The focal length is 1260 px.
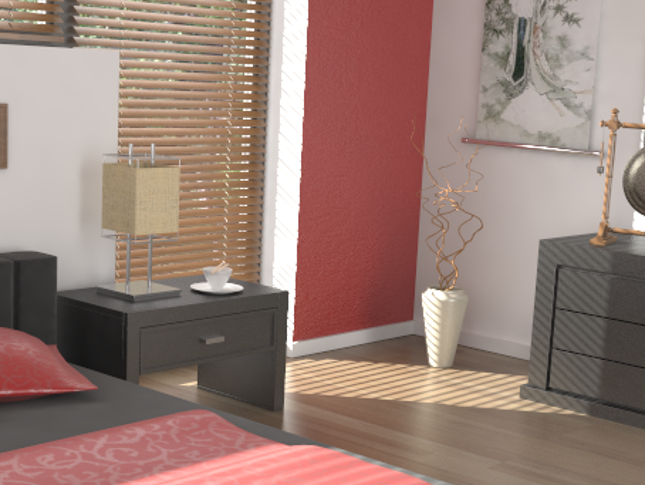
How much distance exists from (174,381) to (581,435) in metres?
1.52

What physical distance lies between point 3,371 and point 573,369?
7.23 feet

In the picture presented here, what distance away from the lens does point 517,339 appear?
540 centimetres

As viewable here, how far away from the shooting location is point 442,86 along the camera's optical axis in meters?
5.59

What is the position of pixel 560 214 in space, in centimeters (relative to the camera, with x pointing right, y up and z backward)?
(99, 12, -521)

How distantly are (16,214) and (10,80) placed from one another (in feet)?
1.37

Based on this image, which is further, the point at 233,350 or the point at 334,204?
the point at 334,204

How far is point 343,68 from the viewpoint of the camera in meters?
5.21

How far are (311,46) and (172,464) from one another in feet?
8.82

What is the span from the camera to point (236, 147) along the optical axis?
16.7 ft

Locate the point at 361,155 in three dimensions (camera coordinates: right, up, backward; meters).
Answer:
(0.17, 0.37, -5.37)

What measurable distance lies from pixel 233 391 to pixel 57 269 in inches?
30.8

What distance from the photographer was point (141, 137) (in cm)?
480

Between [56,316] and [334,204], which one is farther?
[334,204]

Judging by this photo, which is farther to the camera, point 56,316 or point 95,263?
point 95,263

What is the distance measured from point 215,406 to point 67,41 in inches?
53.8

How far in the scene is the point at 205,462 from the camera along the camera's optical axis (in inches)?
107

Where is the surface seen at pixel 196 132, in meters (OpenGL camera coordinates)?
(-0.48, 0.42, -4.91)

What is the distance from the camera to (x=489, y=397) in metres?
4.70

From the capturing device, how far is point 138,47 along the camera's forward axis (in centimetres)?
464

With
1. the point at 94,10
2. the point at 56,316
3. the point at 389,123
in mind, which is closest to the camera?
the point at 56,316

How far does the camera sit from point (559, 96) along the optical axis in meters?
5.16

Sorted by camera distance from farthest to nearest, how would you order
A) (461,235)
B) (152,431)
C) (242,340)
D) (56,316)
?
(461,235)
(242,340)
(56,316)
(152,431)
